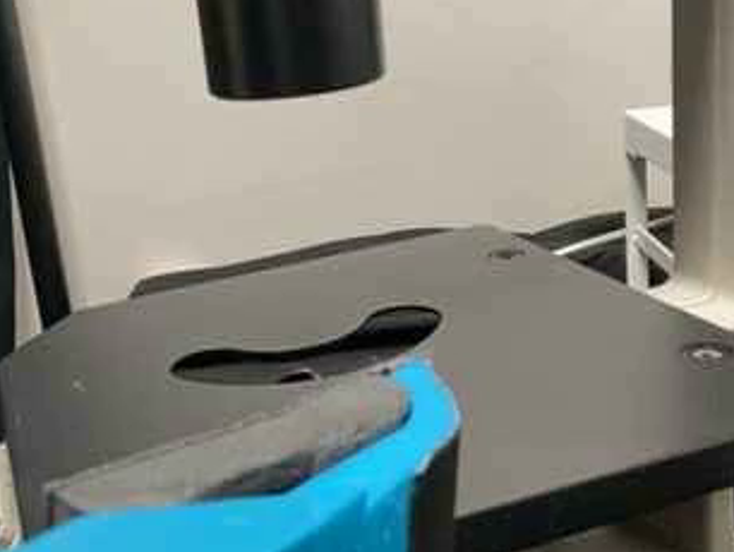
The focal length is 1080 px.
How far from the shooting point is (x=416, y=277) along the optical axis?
13.90 inches

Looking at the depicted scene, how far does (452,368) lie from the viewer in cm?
28.7

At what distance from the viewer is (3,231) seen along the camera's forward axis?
3.230 ft

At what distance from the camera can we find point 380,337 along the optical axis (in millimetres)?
317
